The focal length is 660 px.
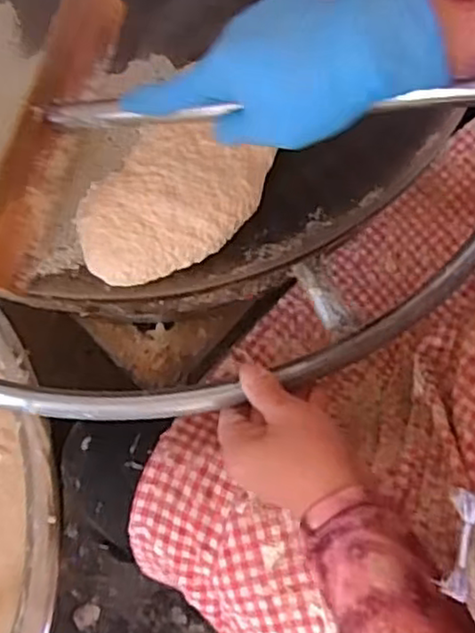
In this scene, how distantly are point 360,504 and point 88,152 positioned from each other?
11.10 inches

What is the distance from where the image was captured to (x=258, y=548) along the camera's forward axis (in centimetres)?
46.3

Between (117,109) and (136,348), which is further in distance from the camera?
(136,348)

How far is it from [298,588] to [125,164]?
293 millimetres

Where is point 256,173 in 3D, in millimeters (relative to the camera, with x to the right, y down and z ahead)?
(12, -96, 428)

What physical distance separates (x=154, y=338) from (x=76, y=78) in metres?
0.28

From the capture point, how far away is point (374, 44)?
0.950 ft

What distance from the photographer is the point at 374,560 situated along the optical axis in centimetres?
35.4

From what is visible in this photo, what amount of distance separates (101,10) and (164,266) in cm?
20.1

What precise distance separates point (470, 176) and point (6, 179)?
0.42 m

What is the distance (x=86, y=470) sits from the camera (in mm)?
510

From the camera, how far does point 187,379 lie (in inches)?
25.23

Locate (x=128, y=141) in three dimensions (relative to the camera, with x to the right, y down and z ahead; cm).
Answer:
(-7.7, -12.4, 44.9)

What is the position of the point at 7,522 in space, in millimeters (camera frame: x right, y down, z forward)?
(-194, 166, 591)

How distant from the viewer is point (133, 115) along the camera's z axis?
394mm

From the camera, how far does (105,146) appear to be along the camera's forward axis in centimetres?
45.3

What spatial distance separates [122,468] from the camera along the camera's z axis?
0.50 m

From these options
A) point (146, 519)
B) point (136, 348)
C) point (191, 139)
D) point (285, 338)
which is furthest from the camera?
point (136, 348)

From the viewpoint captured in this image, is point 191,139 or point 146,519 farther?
point 146,519

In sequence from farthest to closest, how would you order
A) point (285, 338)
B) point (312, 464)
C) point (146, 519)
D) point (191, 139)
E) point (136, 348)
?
point (136, 348) → point (285, 338) → point (146, 519) → point (191, 139) → point (312, 464)

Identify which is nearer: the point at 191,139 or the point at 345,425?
the point at 191,139

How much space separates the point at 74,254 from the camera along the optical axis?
433mm

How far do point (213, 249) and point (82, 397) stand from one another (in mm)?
131
